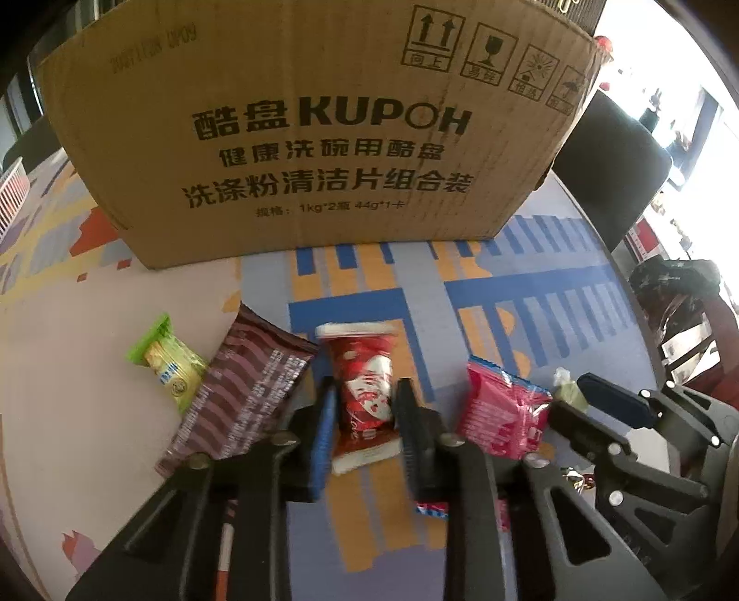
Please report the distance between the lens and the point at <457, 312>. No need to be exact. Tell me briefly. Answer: Looks like 0.15 metres.
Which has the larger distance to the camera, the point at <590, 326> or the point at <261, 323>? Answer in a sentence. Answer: My answer is the point at <590, 326>.
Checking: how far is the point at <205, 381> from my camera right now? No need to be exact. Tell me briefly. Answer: Estimated at 0.11 metres.
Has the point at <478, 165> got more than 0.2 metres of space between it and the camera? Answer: Nope
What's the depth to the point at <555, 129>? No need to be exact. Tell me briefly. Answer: About 0.09 metres.
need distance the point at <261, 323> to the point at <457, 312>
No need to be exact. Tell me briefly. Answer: Close to 0.10 metres.
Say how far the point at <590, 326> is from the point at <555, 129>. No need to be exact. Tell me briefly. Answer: Roughly 0.14 metres.
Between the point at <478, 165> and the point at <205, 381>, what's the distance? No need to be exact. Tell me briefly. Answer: roughly 0.16 metres
